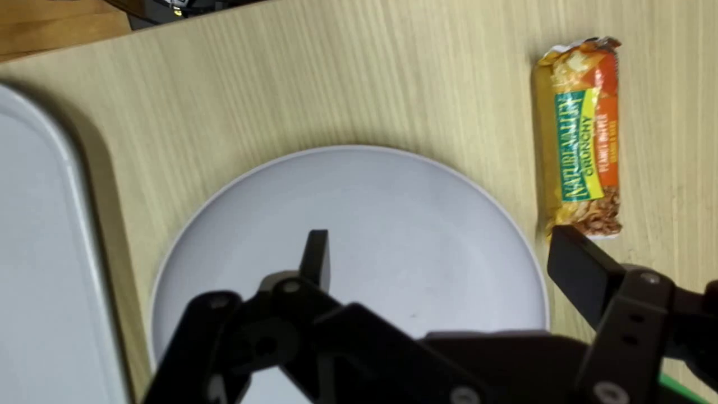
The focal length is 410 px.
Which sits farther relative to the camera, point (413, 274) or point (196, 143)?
point (413, 274)

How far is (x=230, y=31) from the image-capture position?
24.1 centimetres

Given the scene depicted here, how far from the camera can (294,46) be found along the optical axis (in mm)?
245

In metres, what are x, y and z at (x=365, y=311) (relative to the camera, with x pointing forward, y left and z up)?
(0.095, -0.001, -0.026)

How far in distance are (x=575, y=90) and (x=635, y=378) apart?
7.98 inches

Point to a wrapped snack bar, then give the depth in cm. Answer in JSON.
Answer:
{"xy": [585, 135], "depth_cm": 24.0}

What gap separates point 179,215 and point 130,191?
0.033 m

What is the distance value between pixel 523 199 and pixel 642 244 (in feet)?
0.311

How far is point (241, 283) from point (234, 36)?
155 mm

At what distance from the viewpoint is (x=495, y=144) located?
0.871 ft

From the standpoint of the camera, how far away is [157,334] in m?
0.267

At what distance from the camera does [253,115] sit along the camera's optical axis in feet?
0.828

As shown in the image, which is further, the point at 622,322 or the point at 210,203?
the point at 210,203

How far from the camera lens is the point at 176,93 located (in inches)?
9.73

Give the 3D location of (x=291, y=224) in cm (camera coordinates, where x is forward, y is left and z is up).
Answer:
(26.5, 4.6, -1.7)

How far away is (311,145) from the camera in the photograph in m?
0.258

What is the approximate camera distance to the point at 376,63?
0.819 feet

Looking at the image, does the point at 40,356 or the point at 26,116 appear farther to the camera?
the point at 40,356
